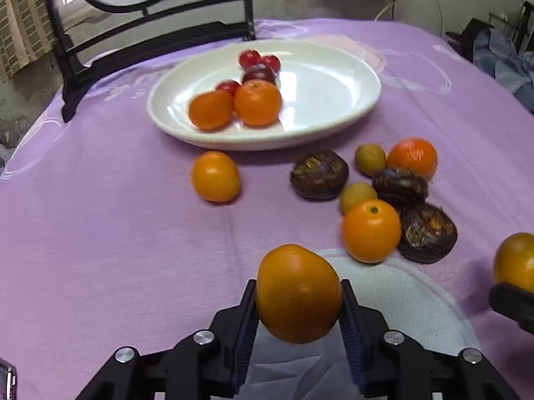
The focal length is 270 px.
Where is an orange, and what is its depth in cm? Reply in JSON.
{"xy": [297, 286], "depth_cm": 9.7}
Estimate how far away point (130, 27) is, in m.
0.281
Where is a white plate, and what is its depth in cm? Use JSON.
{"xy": [329, 87], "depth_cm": 28.6}
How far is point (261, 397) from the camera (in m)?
0.122
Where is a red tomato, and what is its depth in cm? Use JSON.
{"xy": [249, 57], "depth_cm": 30.1}
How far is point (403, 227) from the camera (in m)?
0.163
